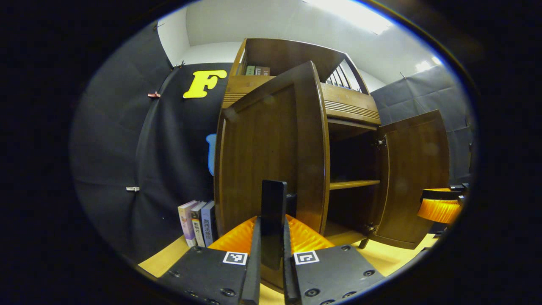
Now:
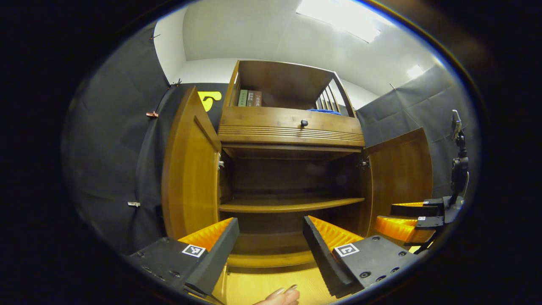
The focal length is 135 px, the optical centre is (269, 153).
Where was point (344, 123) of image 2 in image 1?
[359, 98]
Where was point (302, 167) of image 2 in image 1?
hidden
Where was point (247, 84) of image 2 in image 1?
[254, 61]
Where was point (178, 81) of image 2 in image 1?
[182, 63]
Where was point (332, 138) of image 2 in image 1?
[347, 111]
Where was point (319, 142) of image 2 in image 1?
[335, 114]
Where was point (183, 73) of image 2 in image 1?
[187, 56]
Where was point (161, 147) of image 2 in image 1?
[163, 127]
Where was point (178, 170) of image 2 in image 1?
moved
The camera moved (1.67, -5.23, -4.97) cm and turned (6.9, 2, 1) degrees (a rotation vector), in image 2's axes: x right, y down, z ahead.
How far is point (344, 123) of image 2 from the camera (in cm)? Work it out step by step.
In image 1: (359, 98)
Lens distortion: too large to triangulate
Depth by eye ≈ 47.7 cm
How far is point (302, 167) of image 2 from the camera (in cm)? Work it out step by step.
In image 1: hidden, so can't triangulate
Depth by eye ≈ 75.8 cm
